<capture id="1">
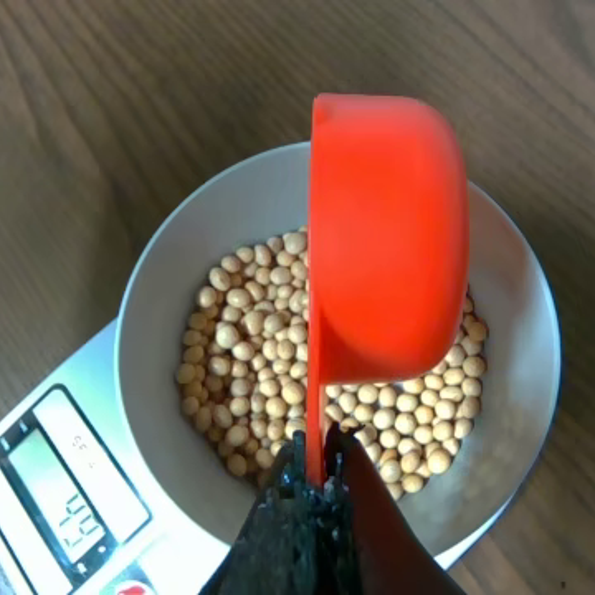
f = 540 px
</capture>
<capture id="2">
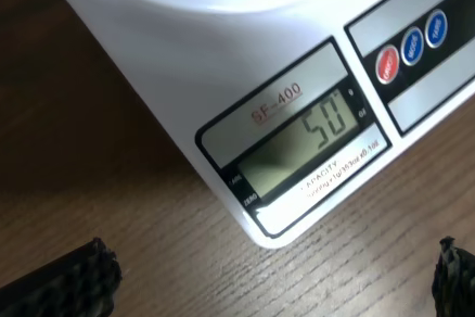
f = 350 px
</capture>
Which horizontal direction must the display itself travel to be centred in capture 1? right
